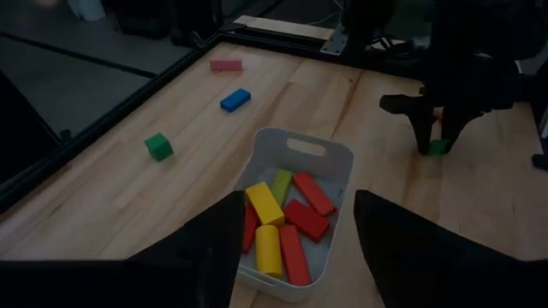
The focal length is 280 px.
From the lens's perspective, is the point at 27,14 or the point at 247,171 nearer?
the point at 247,171

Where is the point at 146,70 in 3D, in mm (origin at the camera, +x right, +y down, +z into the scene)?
(-1078, -719, 2298)

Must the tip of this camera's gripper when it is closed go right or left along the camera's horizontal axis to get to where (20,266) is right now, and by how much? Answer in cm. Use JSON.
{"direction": "left", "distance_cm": 4.2}

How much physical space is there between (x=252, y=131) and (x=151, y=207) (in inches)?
8.36

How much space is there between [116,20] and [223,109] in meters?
3.280

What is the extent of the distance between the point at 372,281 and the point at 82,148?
1.667ft

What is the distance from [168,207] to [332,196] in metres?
0.239

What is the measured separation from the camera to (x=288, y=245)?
338 mm

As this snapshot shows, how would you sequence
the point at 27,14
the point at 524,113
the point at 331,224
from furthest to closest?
the point at 27,14, the point at 524,113, the point at 331,224

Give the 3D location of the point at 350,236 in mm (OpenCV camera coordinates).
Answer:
(98, 105, 365)

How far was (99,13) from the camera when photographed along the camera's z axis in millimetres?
3005

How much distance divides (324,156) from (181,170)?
0.229m

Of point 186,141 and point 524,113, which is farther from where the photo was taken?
point 524,113

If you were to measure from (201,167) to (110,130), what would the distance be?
213mm

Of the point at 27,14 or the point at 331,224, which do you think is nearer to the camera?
the point at 331,224

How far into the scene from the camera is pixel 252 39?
0.732 m

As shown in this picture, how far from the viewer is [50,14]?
3172 millimetres

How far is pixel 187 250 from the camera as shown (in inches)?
2.41

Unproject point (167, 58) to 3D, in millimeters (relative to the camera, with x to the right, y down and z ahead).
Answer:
(-957, -865, 2428)

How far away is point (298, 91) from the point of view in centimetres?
59.3

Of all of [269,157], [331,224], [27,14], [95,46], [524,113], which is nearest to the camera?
[331,224]

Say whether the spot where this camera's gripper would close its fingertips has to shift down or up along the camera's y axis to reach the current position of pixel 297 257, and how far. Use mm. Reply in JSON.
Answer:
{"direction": "down", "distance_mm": 100}

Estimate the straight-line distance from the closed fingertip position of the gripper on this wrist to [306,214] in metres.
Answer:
0.266

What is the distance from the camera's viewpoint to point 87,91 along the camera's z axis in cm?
210.2

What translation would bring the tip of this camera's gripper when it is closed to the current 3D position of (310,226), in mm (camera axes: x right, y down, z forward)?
(34, 71, 247)

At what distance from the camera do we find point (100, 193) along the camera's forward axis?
1.380 feet

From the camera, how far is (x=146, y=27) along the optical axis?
8.740 feet
